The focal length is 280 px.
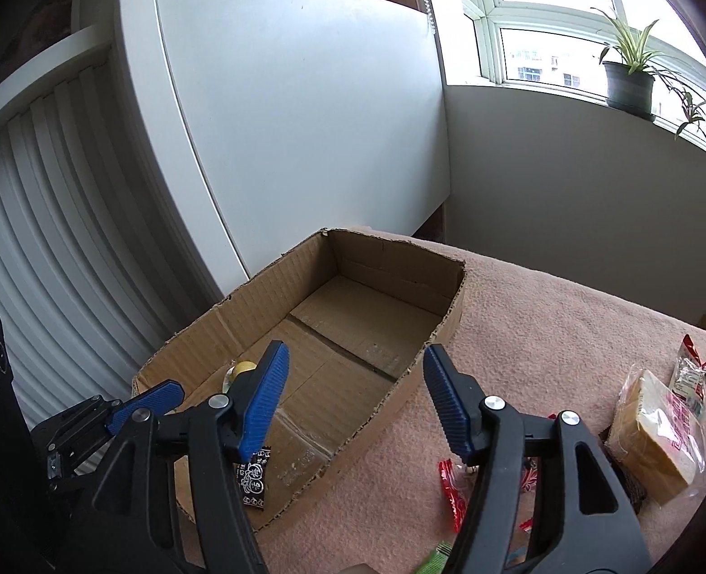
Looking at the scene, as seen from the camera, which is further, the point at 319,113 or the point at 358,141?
the point at 358,141

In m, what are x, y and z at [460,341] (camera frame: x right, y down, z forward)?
(0.095, 0.049, 0.232)

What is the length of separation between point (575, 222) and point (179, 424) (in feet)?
2.63

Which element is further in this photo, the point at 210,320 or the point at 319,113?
the point at 319,113

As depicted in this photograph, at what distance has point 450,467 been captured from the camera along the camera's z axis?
0.492 feet

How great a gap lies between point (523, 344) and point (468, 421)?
0.591 feet

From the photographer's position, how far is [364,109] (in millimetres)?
371

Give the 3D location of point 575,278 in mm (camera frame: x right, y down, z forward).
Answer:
(634, -16, 605)

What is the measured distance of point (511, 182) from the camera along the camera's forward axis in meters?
0.59

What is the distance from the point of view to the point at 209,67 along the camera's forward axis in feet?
0.59

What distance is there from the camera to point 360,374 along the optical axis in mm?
221

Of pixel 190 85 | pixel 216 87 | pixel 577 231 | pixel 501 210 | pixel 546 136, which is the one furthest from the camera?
pixel 501 210

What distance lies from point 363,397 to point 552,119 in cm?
68.4

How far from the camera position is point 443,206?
30.41 inches

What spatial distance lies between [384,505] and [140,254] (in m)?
0.39

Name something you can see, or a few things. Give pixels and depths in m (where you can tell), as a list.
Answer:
- pink cloth (555,334): 0.205 m
- bagged bread slice (655,436)
- red-wrapped snacks (454,488): 0.135 m

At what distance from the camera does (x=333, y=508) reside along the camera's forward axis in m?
0.14

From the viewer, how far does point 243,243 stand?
291mm
